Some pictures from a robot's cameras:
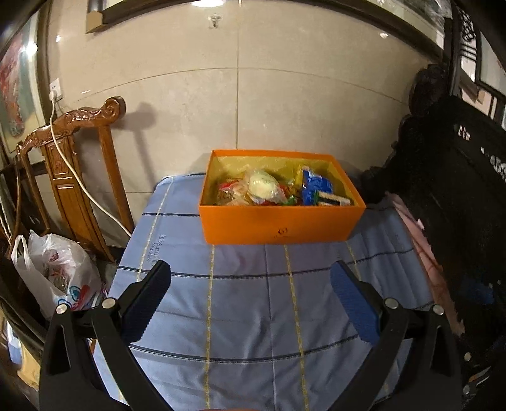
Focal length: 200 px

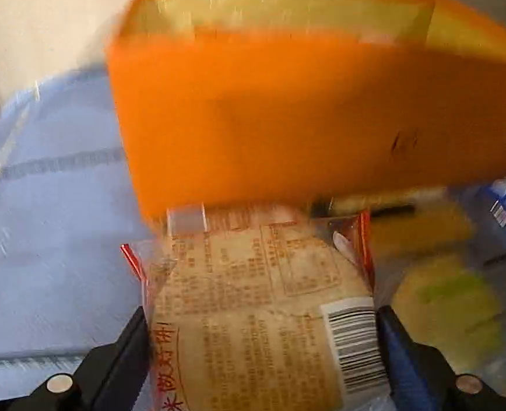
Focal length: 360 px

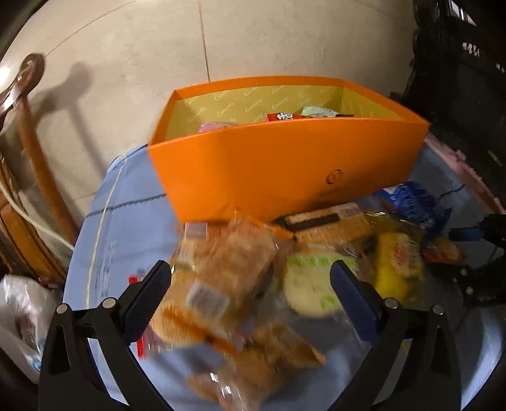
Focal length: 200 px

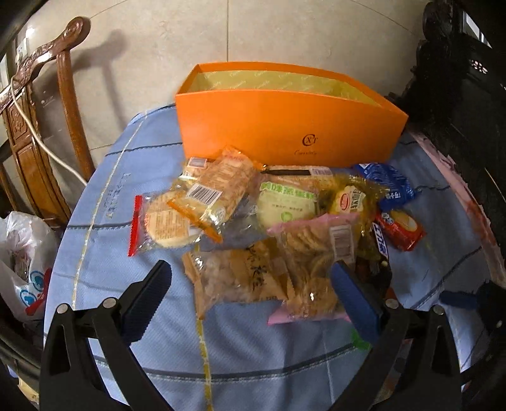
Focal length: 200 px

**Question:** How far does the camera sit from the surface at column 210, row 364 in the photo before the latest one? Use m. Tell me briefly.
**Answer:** 0.121 metres.

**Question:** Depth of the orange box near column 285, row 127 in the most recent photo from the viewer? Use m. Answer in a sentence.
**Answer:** It's about 0.215 metres away.

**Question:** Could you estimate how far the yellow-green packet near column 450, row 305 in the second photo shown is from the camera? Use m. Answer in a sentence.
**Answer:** The depth is 0.148 metres.

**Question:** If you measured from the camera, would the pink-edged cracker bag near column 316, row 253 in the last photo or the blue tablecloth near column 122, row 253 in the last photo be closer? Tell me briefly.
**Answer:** The pink-edged cracker bag, by the look of it.

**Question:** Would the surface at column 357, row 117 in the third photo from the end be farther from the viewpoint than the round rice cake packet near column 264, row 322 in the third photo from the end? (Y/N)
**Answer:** Y.

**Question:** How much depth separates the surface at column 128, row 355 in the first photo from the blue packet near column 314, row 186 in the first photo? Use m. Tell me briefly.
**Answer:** About 0.365 metres.

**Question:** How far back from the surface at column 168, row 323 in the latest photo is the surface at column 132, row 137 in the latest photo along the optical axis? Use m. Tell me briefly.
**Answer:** Estimated 0.187 metres.

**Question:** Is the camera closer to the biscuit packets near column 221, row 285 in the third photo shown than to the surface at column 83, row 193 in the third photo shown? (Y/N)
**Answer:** Y.

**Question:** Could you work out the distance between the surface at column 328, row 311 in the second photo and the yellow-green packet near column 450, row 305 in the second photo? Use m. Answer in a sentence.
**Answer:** The distance is about 0.081 metres.

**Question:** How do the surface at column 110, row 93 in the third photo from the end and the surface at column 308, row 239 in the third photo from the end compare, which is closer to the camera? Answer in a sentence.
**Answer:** I'd say the surface at column 308, row 239 in the third photo from the end.

